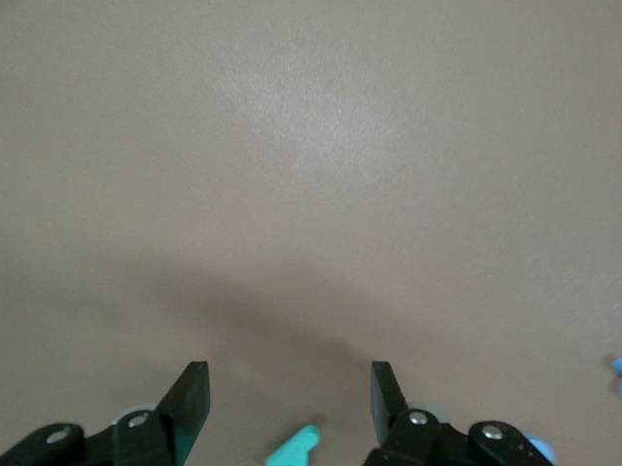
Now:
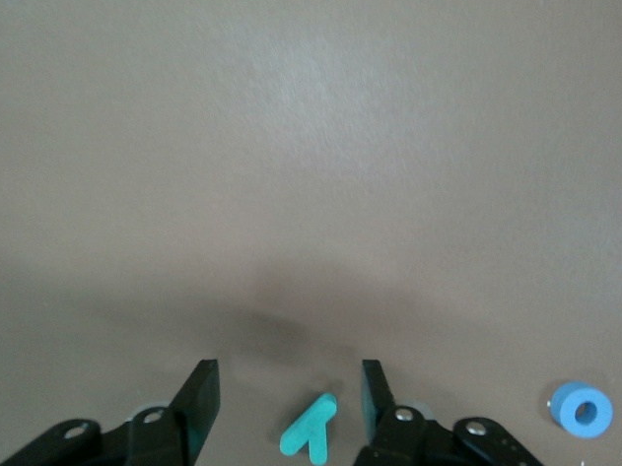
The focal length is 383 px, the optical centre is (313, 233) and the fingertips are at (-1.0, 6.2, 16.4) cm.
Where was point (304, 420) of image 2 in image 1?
[288, 448]
